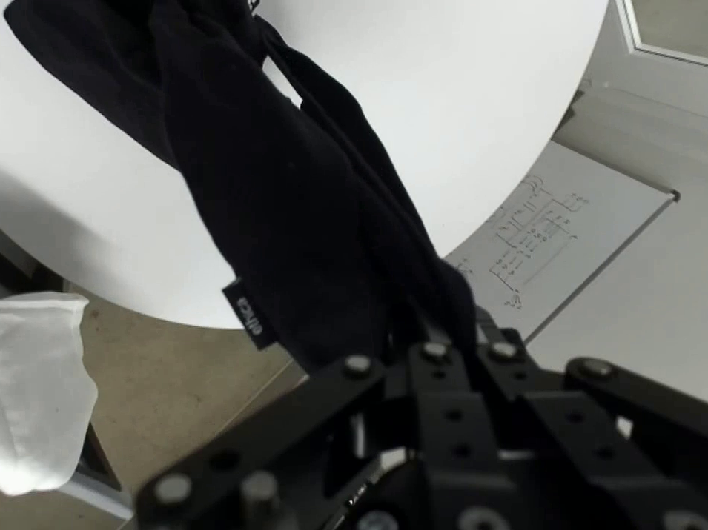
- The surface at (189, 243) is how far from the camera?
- 28.3 in.
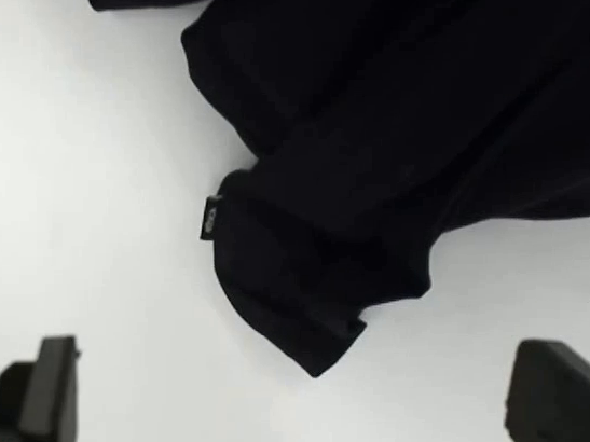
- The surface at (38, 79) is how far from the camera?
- 15.0 in.
